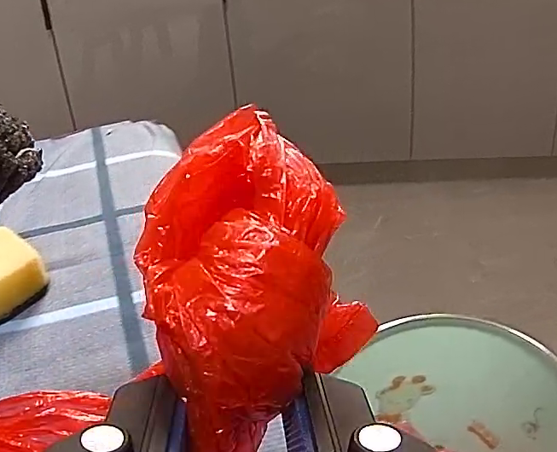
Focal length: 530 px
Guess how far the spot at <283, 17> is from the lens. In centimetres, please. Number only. 111.3
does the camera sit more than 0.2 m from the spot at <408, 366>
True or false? true
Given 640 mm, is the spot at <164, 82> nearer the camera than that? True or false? false
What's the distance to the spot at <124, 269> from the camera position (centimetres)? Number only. 34.6
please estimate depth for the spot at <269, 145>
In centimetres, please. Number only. 10.7
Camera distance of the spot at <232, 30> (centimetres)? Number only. 113.3
